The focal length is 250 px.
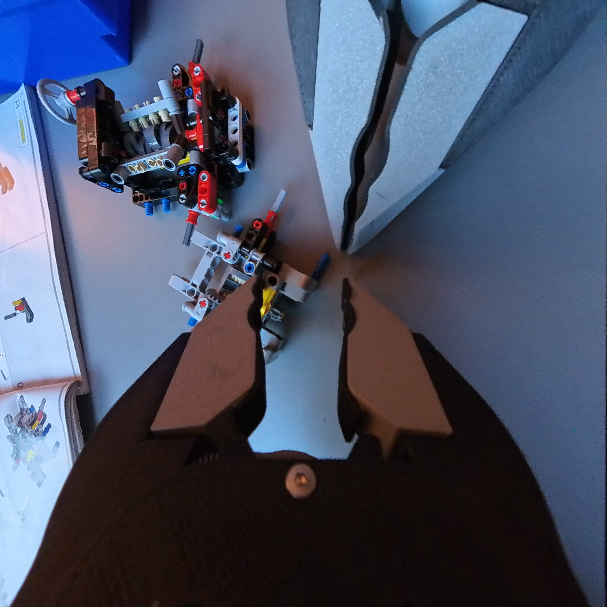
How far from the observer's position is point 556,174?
13.0 centimetres

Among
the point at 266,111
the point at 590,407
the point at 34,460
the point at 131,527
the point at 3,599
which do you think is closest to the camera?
the point at 131,527

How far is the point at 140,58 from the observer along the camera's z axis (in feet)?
0.646

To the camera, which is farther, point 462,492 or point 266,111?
point 266,111

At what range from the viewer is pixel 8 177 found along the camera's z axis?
227mm

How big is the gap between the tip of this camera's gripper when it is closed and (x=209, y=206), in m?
0.071

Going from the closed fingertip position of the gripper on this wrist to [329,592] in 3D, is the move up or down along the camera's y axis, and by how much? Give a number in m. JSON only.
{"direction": "down", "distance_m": 0.058}

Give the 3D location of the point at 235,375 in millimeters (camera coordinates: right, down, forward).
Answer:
(-20, 22, 76)

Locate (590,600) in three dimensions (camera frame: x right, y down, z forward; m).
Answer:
(0.141, 0.146, 0.125)

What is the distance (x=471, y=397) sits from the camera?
70 millimetres

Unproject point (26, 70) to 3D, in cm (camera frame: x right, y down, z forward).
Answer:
(-22.3, -18.8, 20.5)

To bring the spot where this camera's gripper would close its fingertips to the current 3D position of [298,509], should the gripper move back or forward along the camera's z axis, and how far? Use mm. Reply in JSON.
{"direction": "back", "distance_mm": 106}

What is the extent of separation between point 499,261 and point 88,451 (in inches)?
7.15

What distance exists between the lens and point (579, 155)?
0.419ft

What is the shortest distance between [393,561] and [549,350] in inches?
5.70

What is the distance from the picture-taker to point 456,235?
142 millimetres

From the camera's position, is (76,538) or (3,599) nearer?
(76,538)

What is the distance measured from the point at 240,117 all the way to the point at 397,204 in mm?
113

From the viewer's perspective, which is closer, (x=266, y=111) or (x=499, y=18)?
(x=499, y=18)

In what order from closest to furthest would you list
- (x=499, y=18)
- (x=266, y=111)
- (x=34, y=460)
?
(x=499, y=18) → (x=266, y=111) → (x=34, y=460)

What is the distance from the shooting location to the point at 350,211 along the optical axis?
0.132 metres

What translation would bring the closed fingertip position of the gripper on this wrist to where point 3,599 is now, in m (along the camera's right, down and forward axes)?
(-0.264, 0.275, 0.072)

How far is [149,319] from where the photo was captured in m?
0.194

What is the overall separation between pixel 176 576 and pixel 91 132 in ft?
0.666

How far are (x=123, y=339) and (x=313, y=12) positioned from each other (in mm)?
224

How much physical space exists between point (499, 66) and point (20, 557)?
0.437 metres

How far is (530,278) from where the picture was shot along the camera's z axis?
13.3cm
